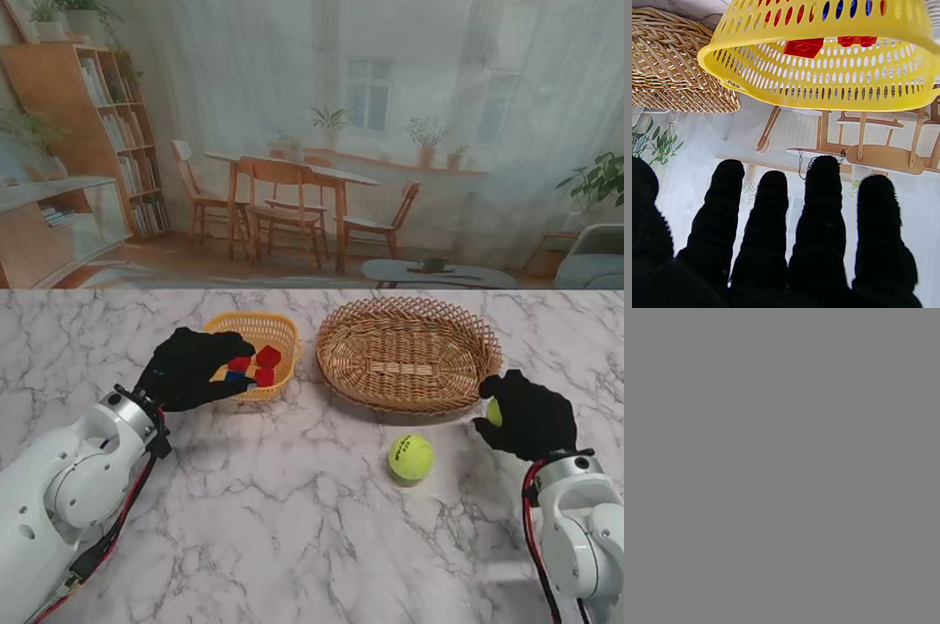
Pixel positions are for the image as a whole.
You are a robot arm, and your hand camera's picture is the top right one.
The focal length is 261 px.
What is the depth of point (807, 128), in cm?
72.7
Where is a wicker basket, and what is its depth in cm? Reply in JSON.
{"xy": [633, 56], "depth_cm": 24.3}
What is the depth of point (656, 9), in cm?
25.9
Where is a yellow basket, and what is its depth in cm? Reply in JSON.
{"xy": [833, 55], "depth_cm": 26.6}
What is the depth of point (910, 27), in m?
0.12
